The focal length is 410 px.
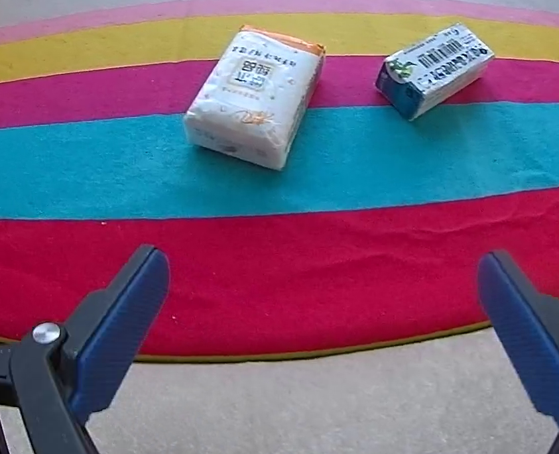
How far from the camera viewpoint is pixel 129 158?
0.675 ft

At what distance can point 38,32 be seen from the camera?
24.9 cm

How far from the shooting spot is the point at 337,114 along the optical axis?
217 mm

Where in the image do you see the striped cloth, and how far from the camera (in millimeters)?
[319, 238], 188 millimeters

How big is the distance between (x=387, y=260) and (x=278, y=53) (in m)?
0.118

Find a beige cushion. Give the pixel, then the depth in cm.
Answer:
[319, 451], 14.6 cm

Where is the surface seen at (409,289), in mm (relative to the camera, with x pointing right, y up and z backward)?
(57, -30, -177)

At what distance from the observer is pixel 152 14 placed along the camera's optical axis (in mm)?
254

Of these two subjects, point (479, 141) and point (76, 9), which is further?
point (76, 9)

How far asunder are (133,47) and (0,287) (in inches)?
6.78

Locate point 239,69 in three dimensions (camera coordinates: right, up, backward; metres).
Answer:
(-0.021, 0.078, -0.194)

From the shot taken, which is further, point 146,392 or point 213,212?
point 213,212

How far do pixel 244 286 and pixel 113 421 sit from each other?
8.7 cm

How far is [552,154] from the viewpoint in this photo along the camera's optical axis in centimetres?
20.5

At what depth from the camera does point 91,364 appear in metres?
0.077

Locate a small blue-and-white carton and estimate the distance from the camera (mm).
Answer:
(433, 69), 198 mm

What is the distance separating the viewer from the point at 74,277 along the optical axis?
0.180m

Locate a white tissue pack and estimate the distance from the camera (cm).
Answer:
(256,96), 18.7 cm

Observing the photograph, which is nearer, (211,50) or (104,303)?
(104,303)

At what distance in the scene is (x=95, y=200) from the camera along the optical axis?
0.196 m

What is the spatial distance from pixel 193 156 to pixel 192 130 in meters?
0.016
